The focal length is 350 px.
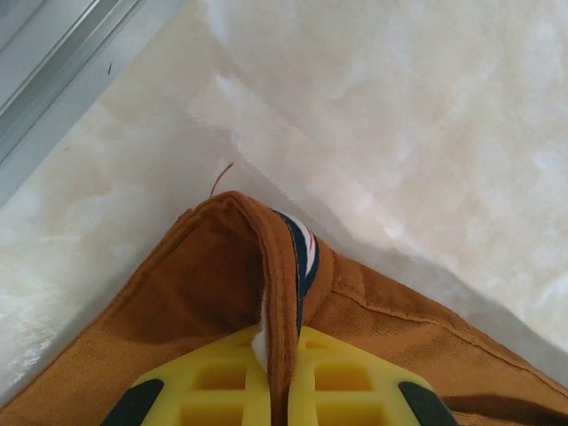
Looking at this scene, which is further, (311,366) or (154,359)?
(154,359)

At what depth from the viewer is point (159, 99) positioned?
0.096 metres

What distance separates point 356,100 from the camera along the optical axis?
10.9 cm

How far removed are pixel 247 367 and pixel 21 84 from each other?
0.093 m

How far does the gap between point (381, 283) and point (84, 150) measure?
96mm

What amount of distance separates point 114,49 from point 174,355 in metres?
0.087

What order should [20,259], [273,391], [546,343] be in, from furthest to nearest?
[546,343] → [20,259] → [273,391]

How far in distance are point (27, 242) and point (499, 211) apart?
0.508 feet

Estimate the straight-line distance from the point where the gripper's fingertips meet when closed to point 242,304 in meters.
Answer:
0.016

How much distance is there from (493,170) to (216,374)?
0.382 feet

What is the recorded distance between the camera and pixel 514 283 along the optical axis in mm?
136

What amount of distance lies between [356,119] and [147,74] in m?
0.063

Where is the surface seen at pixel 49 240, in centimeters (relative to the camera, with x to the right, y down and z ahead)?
(-6.3, 0.7, 9.5)

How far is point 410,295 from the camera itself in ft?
0.377

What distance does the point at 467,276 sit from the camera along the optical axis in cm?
13.0

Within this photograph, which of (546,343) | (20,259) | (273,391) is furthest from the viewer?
(546,343)

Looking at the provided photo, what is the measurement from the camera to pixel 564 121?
0.131 metres

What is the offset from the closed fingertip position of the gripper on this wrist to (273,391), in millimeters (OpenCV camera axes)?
(-2, 0, -26)

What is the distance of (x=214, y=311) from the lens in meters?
0.101

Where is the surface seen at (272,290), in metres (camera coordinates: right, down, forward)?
(-0.001, 0.015, 0.073)

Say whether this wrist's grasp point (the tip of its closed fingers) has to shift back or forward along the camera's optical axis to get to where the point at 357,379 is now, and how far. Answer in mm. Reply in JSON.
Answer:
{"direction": "back", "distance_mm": 23}

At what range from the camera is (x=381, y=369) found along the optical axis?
6.9 cm

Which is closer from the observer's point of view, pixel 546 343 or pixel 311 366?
pixel 311 366

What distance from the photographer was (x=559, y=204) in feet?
0.446

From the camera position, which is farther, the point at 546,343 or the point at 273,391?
the point at 546,343

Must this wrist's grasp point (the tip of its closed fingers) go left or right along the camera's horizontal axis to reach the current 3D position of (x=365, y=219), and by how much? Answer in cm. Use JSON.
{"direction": "right", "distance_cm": 2.8}

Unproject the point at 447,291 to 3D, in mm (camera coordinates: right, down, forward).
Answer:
(63, 28, 129)
